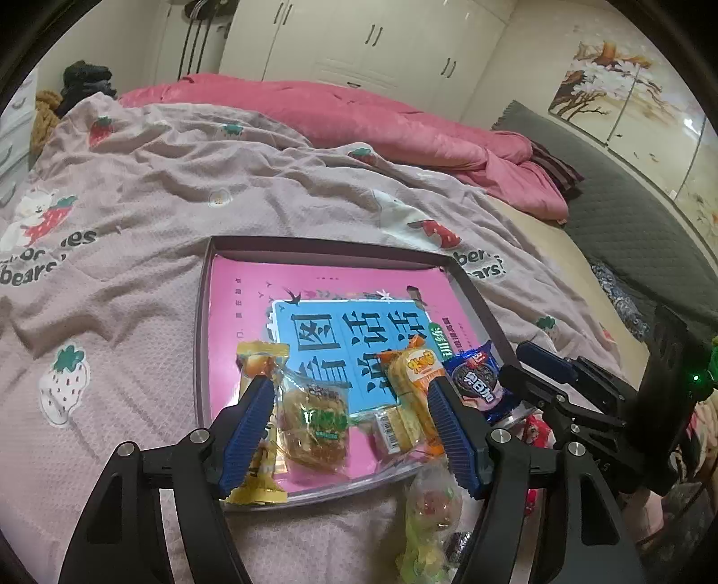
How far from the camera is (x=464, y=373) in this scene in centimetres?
22.8

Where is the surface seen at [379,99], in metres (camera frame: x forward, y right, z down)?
(1.087, 0.128, -1.032)

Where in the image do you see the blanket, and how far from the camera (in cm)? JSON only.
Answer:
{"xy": [148, 189], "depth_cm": 25.1}

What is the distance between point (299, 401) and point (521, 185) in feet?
4.120

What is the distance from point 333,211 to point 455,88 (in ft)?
9.310

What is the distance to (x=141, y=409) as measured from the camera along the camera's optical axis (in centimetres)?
13.7

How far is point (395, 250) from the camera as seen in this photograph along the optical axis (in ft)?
1.056

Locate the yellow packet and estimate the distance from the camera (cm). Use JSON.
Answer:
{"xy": [265, 467], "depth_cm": 13.0}

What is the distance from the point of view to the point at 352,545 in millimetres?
133

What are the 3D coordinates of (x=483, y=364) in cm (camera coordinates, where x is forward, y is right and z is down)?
(22.4, 11.5, 5.0)

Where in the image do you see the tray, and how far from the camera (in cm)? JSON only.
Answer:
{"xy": [332, 247], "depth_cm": 29.0}

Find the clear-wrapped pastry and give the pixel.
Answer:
(313,422)

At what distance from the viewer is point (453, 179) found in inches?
22.27

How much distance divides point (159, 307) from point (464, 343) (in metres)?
0.306

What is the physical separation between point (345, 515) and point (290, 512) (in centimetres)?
3.7

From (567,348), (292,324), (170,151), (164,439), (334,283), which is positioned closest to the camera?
(164,439)

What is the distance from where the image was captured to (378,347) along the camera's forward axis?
0.820 feet

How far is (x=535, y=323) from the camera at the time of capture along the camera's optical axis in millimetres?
365

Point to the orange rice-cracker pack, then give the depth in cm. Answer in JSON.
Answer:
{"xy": [411, 395], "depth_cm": 20.4}

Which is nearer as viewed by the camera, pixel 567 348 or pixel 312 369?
pixel 312 369

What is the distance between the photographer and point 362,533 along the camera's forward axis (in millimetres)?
141

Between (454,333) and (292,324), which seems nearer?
(292,324)
